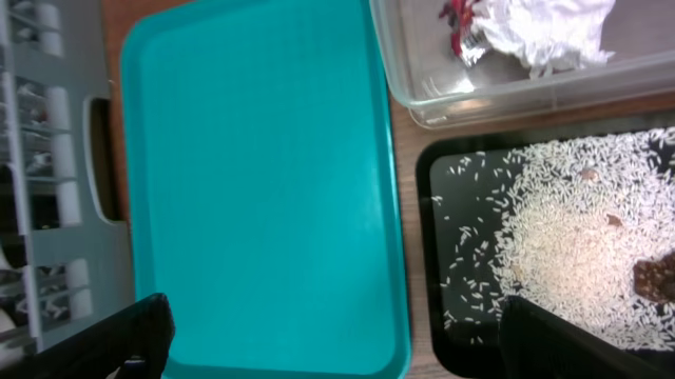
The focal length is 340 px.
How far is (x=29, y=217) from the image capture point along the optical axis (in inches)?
12.72

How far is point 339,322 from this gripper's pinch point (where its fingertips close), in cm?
25.5

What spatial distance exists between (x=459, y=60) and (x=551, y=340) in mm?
278

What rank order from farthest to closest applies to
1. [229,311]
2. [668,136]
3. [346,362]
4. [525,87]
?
[229,311] > [346,362] > [668,136] > [525,87]

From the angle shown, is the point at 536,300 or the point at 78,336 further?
the point at 536,300

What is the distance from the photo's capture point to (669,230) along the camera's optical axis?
0.255m

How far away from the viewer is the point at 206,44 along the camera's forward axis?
1.256 feet

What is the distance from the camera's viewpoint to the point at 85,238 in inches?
14.42

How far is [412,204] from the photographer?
313 millimetres

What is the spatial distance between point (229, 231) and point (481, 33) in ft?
1.000

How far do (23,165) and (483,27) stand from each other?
431mm

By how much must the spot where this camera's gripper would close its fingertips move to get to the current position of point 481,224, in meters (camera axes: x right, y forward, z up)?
(0.127, 0.200, 0.003)

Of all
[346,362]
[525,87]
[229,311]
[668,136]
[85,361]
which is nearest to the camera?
[85,361]

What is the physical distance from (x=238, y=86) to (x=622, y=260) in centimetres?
38.2

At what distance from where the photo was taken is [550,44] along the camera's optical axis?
0.769ft

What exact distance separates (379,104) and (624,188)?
209 mm

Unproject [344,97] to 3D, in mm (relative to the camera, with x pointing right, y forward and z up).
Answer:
(10, 334, 89)

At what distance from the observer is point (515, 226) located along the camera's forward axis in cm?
28.7

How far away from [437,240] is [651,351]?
0.173 m

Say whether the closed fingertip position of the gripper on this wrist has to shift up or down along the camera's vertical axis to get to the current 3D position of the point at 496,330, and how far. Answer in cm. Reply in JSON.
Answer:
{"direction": "down", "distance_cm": 8.7}

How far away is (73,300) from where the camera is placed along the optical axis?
1.129ft

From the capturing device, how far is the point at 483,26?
258 mm

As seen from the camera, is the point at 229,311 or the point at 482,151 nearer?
the point at 482,151

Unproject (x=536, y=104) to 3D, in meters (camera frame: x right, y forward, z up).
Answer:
(0.163, 0.274, 0.067)

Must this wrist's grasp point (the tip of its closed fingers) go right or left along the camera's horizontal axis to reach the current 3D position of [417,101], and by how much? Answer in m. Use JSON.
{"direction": "right", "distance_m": 0.053}

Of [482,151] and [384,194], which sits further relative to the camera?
[384,194]

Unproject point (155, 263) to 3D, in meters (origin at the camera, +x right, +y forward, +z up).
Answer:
(-0.209, 0.397, -0.088)
